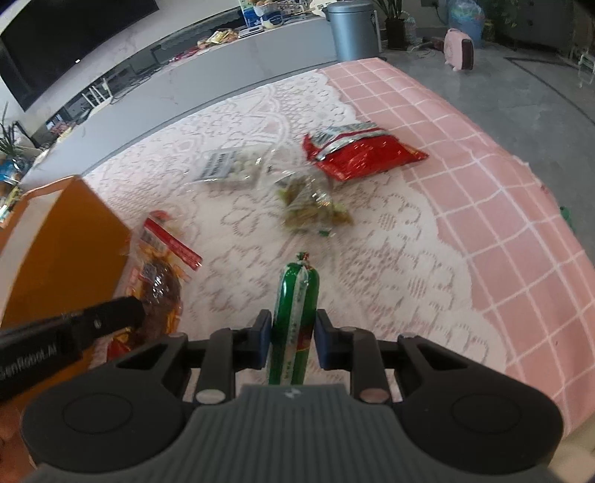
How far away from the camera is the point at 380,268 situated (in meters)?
0.21

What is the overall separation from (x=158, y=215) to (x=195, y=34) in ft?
5.69

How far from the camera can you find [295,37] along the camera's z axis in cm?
120.2

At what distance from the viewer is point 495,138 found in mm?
780

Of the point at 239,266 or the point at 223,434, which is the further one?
the point at 239,266

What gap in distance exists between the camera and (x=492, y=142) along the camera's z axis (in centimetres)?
24.7

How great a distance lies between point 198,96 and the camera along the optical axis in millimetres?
1377

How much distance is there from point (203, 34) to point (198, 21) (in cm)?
12.7

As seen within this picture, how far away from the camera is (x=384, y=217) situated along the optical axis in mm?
230

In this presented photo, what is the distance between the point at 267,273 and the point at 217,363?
0.16 metres

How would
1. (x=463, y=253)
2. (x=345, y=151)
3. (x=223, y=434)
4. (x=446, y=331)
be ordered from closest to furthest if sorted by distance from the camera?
(x=223, y=434) → (x=446, y=331) → (x=463, y=253) → (x=345, y=151)

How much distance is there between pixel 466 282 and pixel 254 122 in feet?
1.10

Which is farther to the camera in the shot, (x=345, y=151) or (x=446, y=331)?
(x=345, y=151)

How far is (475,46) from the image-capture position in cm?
126.8

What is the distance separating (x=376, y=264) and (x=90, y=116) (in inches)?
73.82

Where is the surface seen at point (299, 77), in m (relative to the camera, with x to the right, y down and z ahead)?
(0.011, -0.306, 0.428)

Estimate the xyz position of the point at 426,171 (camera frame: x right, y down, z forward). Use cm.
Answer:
(13.2, -7.8, 24.7)

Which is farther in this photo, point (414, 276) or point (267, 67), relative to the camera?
point (267, 67)

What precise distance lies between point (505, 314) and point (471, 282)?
39 mm

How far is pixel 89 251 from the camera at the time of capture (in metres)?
0.23

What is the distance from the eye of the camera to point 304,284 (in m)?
0.12

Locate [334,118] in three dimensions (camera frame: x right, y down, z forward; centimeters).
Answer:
(5.3, -17.0, 32.8)

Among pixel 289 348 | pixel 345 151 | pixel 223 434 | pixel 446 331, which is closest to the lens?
pixel 223 434
